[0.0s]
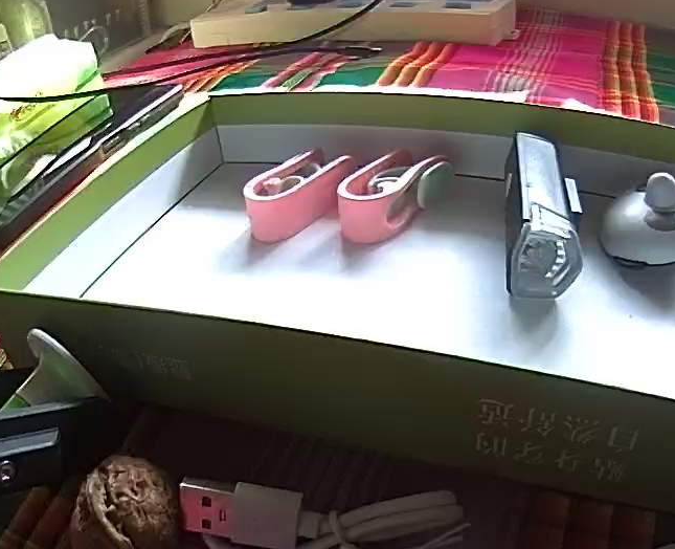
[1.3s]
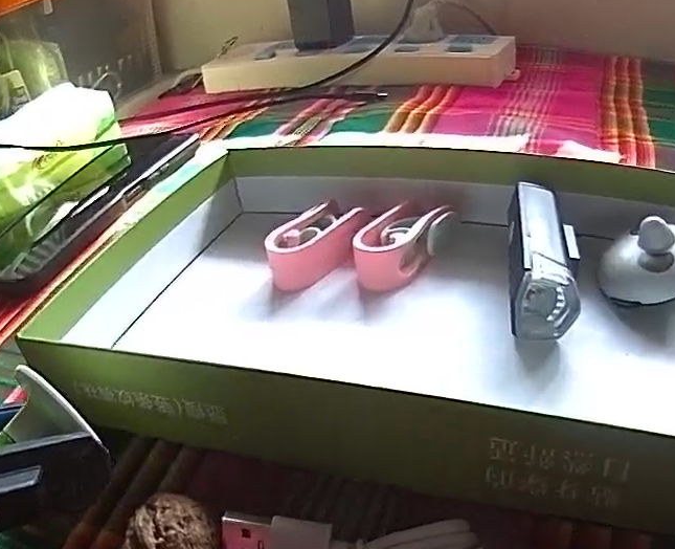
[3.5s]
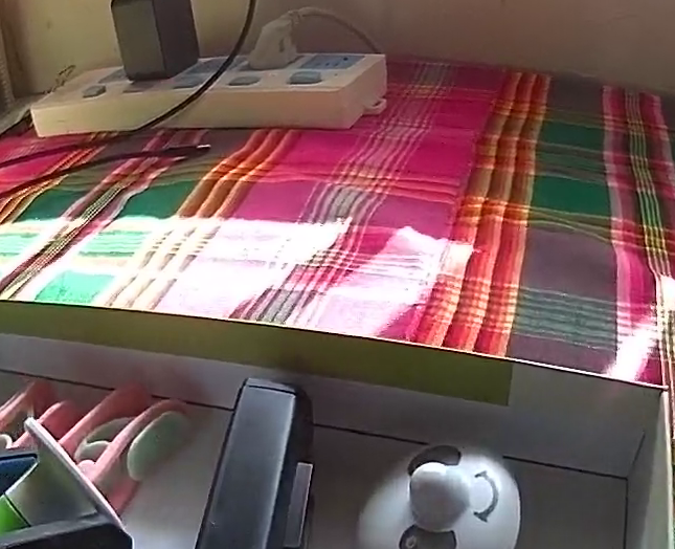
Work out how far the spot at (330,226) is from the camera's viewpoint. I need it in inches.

about 10.7 in

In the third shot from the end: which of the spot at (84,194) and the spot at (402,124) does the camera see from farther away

the spot at (402,124)

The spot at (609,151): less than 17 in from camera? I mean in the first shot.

yep

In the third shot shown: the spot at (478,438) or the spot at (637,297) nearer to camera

the spot at (478,438)

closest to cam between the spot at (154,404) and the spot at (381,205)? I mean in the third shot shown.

the spot at (154,404)

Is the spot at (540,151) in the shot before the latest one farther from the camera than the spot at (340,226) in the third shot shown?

yep

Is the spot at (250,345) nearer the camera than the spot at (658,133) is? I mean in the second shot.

yep

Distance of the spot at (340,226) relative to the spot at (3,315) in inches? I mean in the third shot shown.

about 5.4 in

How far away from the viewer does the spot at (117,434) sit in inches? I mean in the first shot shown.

about 6.1 in

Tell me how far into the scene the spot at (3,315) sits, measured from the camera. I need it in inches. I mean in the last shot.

about 8.0 in

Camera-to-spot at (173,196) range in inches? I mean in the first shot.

about 10.6 in

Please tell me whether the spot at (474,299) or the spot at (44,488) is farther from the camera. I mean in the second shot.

the spot at (474,299)

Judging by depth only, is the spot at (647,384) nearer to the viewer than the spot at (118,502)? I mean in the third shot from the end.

nope

